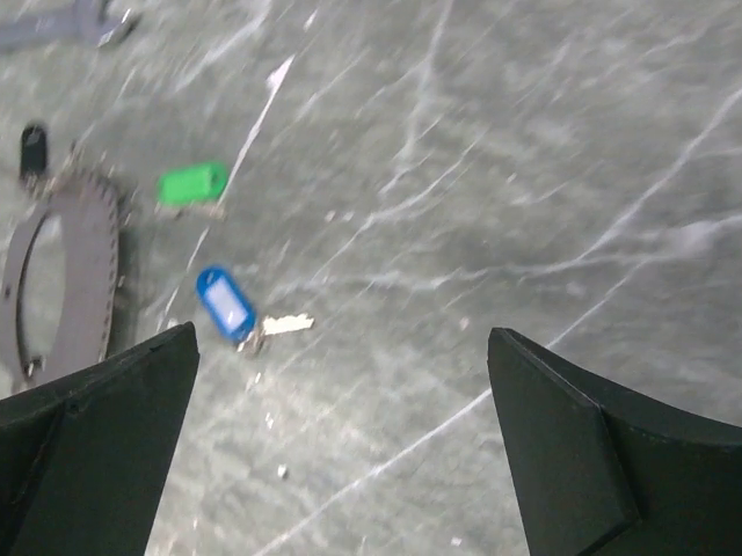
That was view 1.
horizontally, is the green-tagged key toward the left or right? Left.
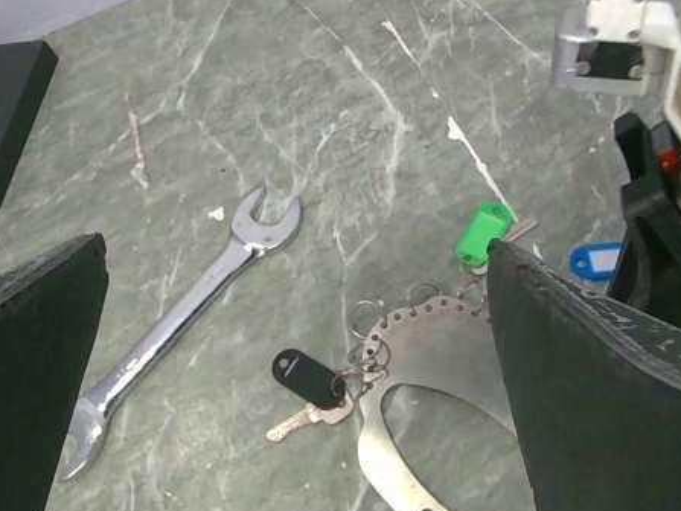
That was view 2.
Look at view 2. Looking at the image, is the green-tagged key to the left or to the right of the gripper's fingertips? Right.
